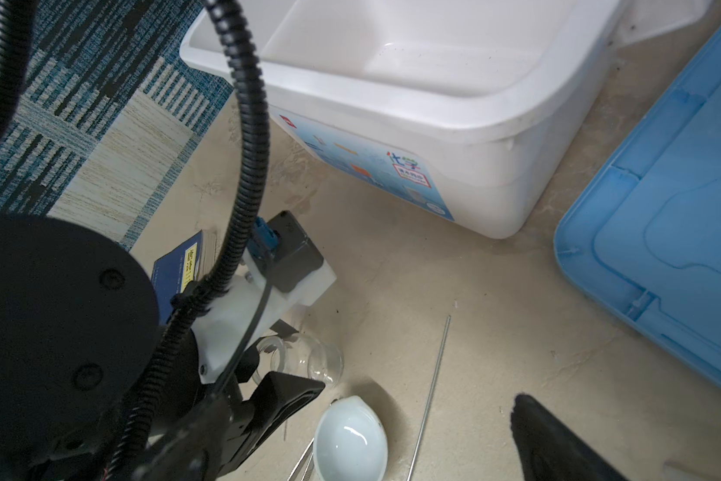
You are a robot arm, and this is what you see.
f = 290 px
**Question:** As the frame is displayed, does the yellow label sit down or up from the white bin at (462, 131)?
**Answer:** down

**Question:** The small white dish at (349, 439) is the destination. Which way should the yellow label be pushed: left or right?
**Answer:** right

**Question:** Is it left or right that the blue lid needs to move in order to be horizontally centred in the image?
**Answer:** left

**Question:** Going from the white bin at (462, 131) to the small white dish at (349, 439), what are the camera-frame left/right, up/down and forward/back distances? In meters, please. A rough figure will do.
**Answer:** left by 0.05 metres; down by 0.19 metres; forward by 0.14 metres

**Question:** Benchmarked against the yellow label, is the blue lid farther or closer from the viewer's standpoint?
**Answer:** closer

